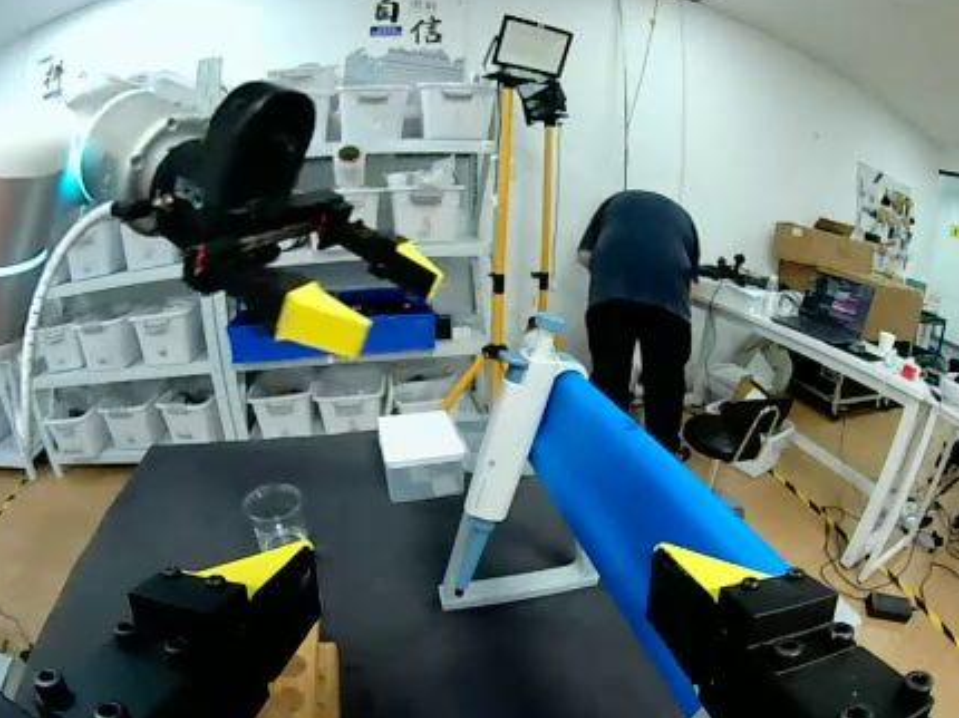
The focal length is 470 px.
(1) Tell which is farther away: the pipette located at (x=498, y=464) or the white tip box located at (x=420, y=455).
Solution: The white tip box.
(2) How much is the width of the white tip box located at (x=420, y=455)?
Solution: 0.107 metres.
